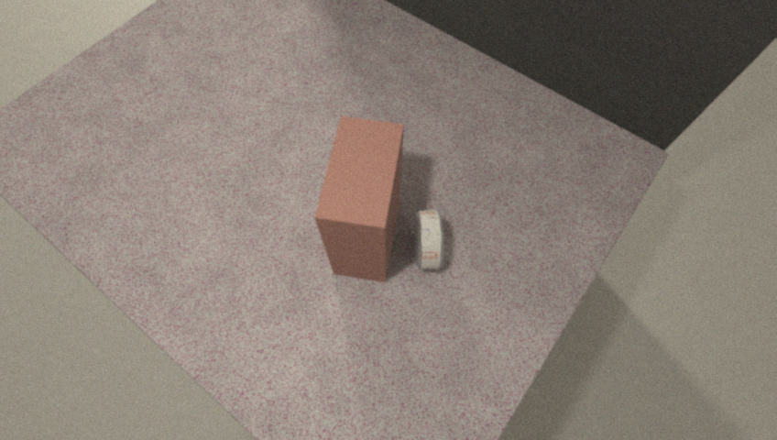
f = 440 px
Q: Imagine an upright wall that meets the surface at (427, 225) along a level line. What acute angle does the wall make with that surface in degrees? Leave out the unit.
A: 86
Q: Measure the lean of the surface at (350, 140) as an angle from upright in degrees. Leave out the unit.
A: 90
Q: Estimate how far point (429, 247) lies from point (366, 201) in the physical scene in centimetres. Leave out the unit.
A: 14.6
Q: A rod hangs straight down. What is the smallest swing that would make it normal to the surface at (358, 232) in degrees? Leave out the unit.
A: 90
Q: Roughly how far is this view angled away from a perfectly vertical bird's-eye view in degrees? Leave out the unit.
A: 25
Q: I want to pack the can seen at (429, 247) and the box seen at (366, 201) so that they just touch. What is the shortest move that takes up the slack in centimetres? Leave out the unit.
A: 2.9
